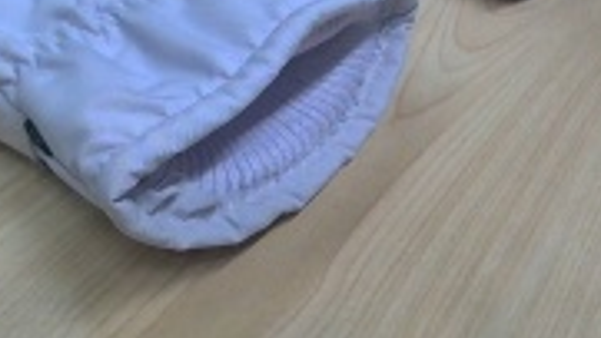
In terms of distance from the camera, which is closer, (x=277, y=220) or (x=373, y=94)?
(x=277, y=220)

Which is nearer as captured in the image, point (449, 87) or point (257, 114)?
point (257, 114)

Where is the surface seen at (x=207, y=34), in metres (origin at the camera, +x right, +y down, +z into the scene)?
(-0.021, -0.031, 0.161)

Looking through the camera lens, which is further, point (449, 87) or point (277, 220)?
point (449, 87)

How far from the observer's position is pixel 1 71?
0.161 metres

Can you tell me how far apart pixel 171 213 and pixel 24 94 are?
43mm

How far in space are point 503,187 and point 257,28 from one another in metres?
0.076

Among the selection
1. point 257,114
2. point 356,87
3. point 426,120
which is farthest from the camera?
point 426,120

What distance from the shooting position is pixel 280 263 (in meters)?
0.161

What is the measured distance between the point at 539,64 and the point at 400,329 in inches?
4.71

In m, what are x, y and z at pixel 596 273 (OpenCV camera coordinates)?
(0.066, 0.023, 0.171)

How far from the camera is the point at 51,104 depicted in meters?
0.147

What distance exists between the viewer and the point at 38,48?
0.531 ft

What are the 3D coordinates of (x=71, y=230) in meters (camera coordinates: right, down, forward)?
(-0.052, 0.014, 0.160)

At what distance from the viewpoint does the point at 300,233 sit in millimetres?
168

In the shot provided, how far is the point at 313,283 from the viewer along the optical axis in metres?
0.158

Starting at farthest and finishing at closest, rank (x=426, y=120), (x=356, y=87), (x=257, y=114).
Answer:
(x=426, y=120)
(x=356, y=87)
(x=257, y=114)

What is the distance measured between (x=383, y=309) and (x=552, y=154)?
7.6 cm

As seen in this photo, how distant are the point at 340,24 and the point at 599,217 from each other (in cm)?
8.0

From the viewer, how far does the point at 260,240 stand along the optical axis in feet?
0.544

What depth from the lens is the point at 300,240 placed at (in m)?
0.167

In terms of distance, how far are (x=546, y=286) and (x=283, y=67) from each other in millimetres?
76

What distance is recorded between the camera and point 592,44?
24.8 centimetres
